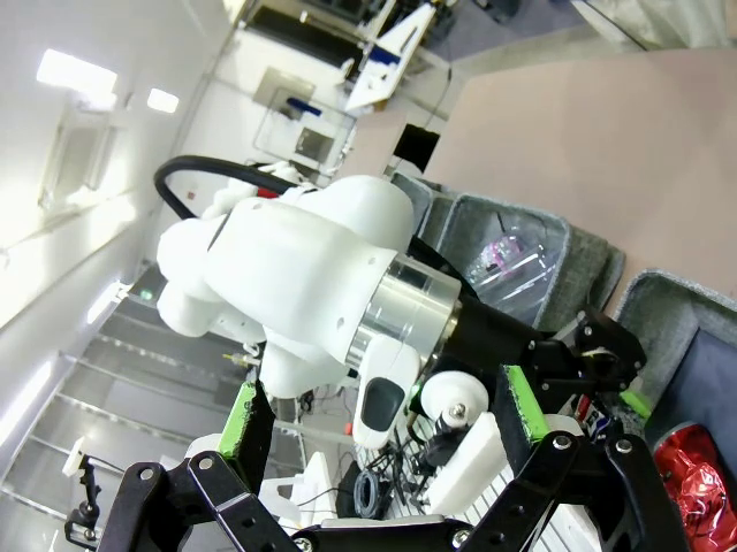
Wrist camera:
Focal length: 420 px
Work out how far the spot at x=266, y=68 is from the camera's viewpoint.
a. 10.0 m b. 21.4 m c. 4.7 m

c

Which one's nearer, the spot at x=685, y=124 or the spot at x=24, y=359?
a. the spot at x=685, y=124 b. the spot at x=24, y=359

a

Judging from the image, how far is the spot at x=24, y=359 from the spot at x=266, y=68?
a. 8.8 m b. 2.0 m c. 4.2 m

c

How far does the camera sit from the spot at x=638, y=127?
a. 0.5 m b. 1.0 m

a

